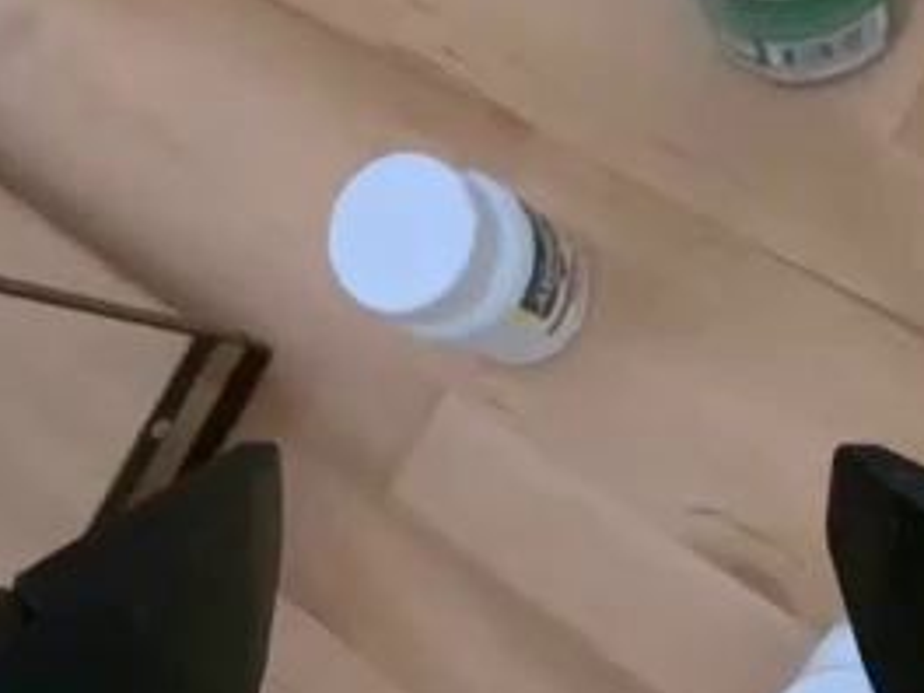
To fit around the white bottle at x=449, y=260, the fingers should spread 5 cm.
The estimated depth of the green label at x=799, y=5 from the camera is 30 cm.
